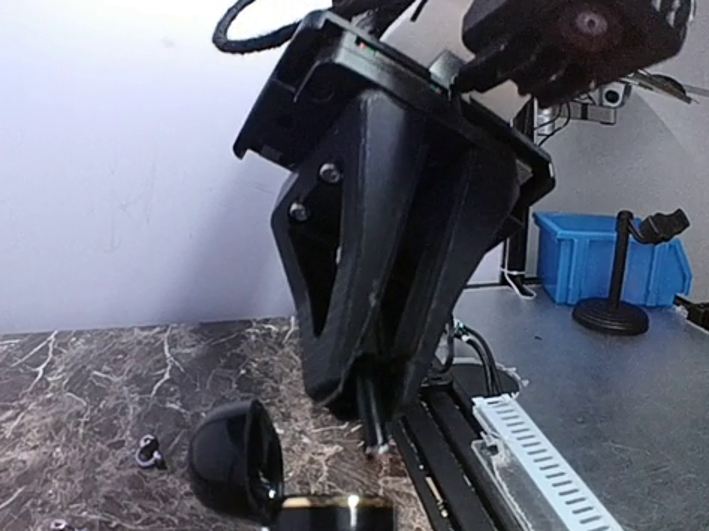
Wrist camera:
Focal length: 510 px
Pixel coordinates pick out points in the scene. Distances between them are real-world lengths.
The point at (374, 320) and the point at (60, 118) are 707 mm apart.
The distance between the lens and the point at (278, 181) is 720 mm.
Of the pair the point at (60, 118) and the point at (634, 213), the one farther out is the point at (634, 213).
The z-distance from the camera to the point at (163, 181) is 691 mm.
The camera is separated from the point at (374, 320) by 123 mm.
